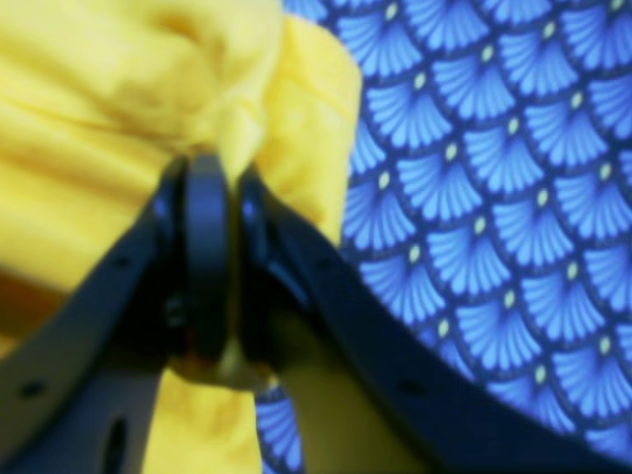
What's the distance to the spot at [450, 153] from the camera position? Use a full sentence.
From where the picture was taken, the spot at [450, 153] is about 0.184 meters away.
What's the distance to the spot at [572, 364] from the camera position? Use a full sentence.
From where the picture was taken, the spot at [572, 364] is about 0.194 meters away.
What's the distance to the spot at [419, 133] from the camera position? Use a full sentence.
From where the picture was taken, the spot at [419, 133] is about 0.181 meters away.
